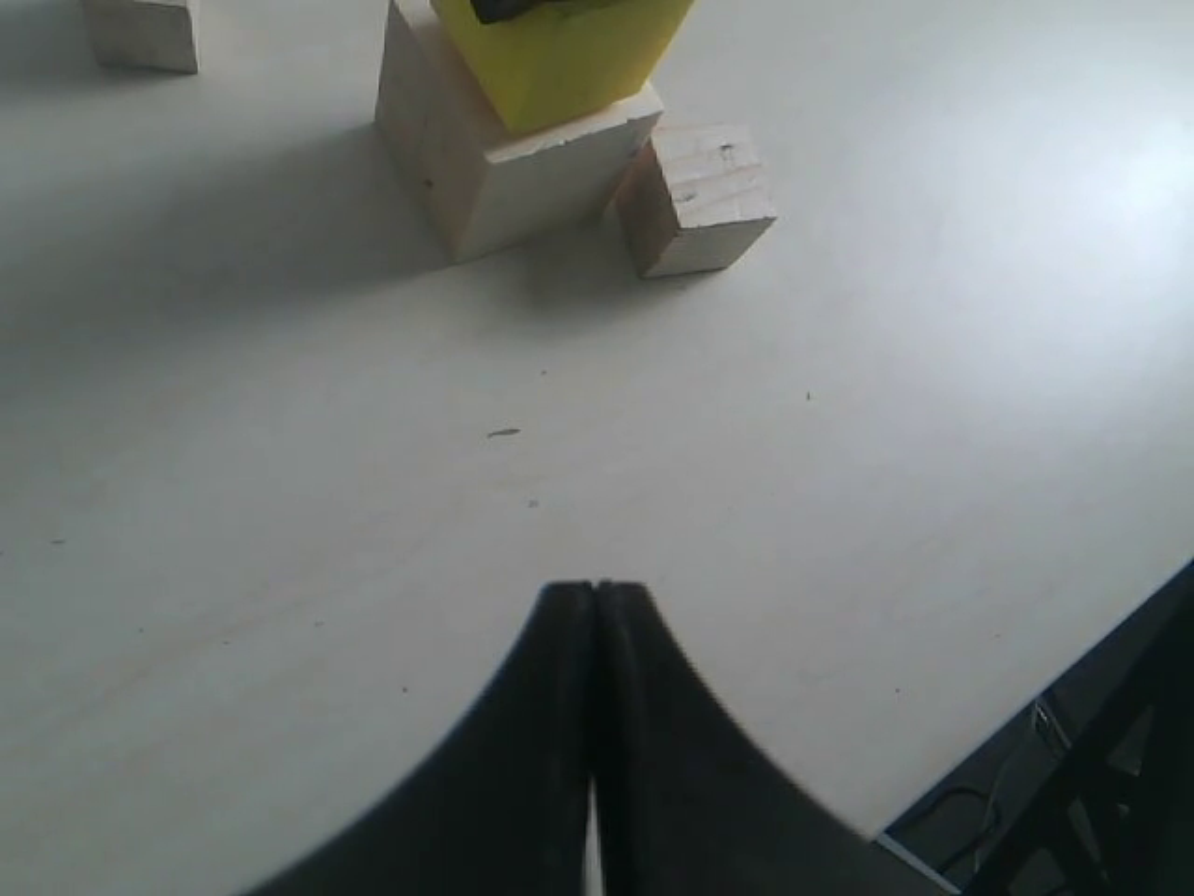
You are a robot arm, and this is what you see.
Side to side, the width of the small wood cube seen at (694, 196) is about 67 millimeters.
The small wood cube seen at (694, 196) has a depth from the camera of 391 millimeters.
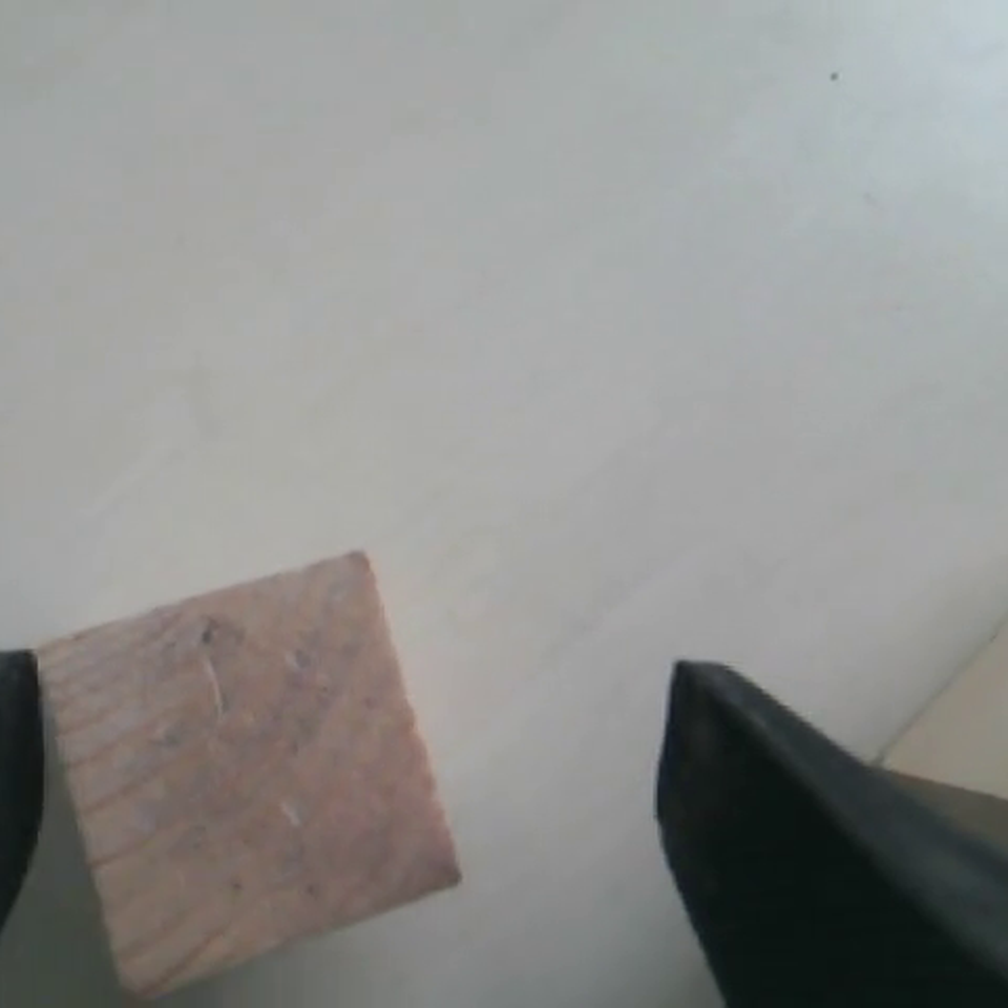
The small wood cube seen at (242, 750) has a depth from the camera of 110 millimeters.
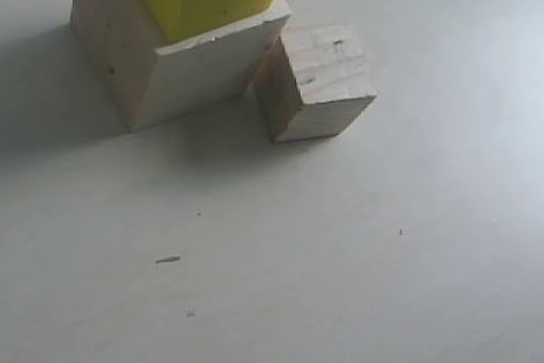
The small wood cube seen at (314, 81) has a depth from the camera of 392 millimeters.
